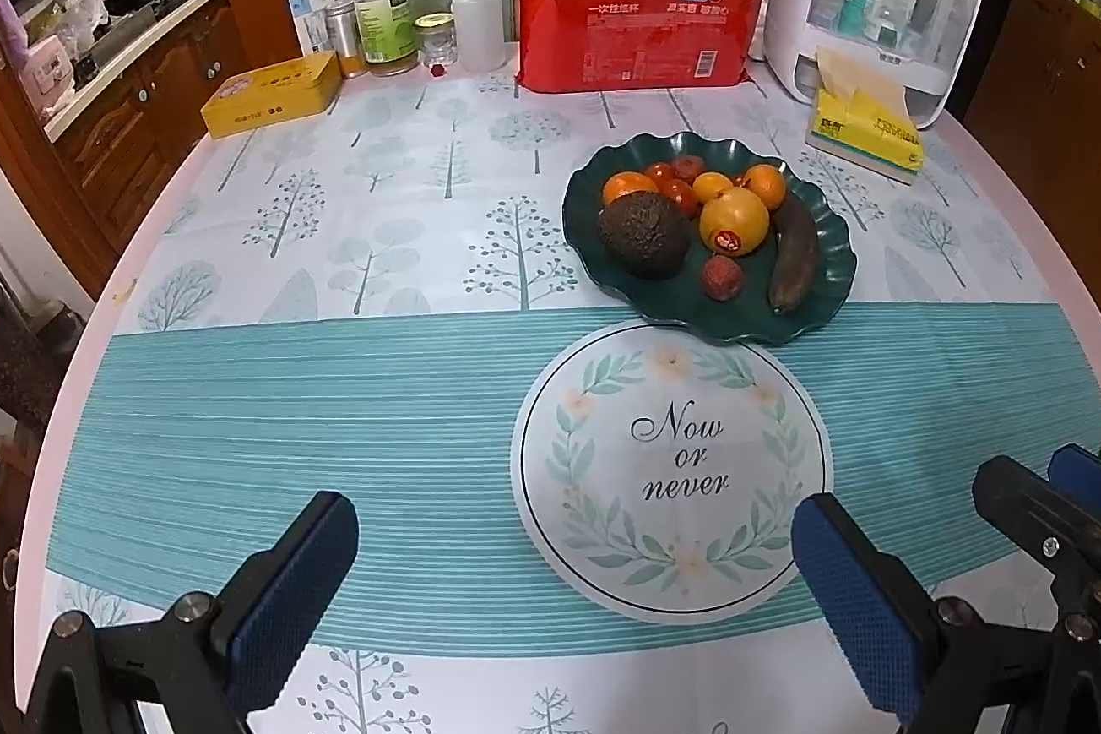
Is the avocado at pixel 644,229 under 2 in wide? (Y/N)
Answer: N
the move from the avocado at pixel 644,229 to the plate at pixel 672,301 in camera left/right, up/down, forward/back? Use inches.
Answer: 0.9 in right / 1.9 in down / 1.0 in forward
